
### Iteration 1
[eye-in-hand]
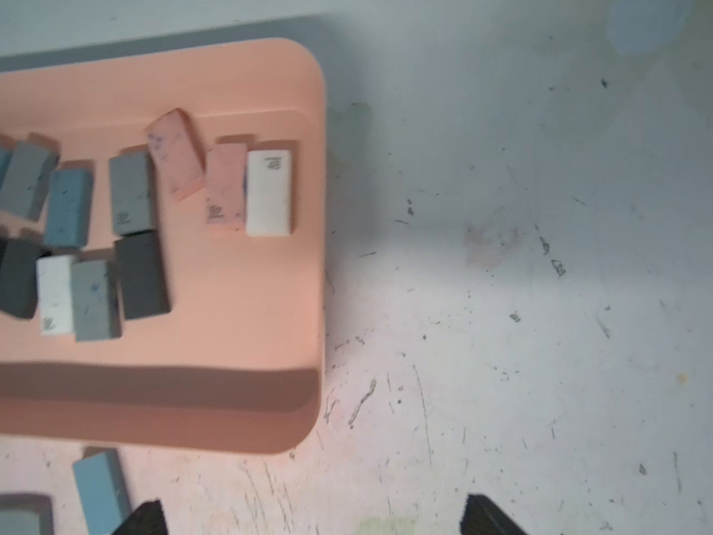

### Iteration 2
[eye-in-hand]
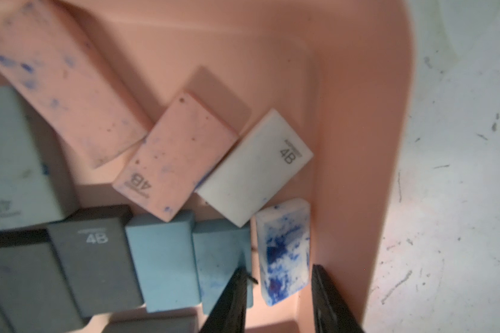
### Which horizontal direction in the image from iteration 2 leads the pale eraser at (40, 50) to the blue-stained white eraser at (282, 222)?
Right.

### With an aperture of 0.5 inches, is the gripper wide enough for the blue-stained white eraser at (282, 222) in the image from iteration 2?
No.

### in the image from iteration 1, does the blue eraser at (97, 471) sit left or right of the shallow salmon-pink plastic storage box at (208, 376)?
Left.

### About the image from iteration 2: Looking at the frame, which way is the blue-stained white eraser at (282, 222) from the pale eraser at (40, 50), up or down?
Down.

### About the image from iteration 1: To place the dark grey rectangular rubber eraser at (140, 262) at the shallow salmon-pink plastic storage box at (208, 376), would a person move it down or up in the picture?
Down.

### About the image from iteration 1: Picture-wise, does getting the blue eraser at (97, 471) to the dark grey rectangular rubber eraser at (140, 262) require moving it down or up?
Up.

